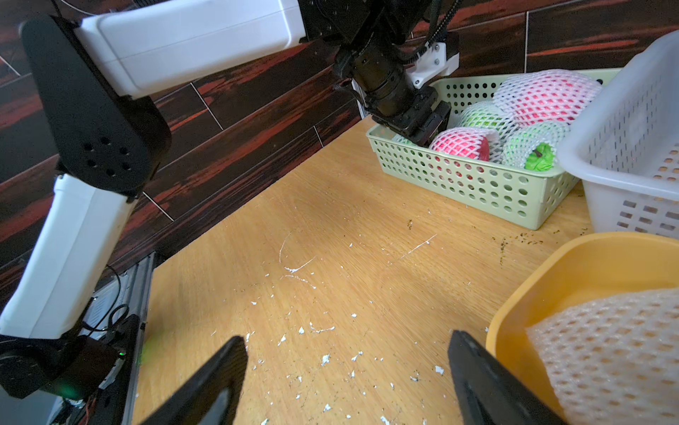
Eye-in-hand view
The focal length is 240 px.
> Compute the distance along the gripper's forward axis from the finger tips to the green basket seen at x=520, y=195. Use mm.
approximately 176 mm
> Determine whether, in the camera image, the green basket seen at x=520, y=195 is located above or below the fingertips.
above
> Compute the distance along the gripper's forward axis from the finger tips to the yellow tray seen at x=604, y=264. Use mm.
approximately 89 mm
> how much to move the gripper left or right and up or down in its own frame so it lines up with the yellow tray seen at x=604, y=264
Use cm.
right: 20.5 cm, down: 3.2 cm
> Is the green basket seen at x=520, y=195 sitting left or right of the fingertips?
right
